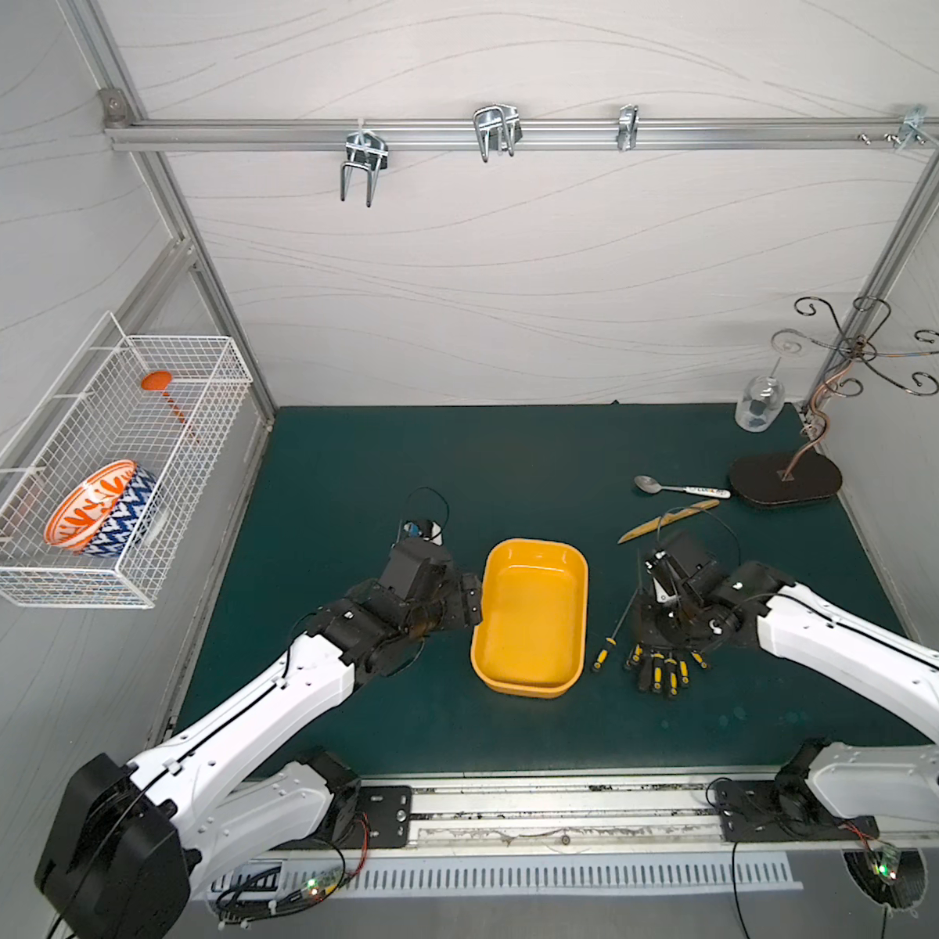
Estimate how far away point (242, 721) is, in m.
0.47
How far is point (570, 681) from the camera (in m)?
0.81
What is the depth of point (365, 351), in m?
1.15
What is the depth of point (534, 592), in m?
0.95
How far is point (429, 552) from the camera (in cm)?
64.4
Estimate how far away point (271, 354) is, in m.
1.16
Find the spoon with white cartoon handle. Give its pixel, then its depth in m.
(641, 482), 1.095 m
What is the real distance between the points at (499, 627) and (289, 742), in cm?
44.8
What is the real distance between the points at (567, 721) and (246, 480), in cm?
79.4
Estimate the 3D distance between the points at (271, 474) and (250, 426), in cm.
17.4
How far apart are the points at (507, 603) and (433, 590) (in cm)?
33.3
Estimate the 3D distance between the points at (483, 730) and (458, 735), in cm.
3.7
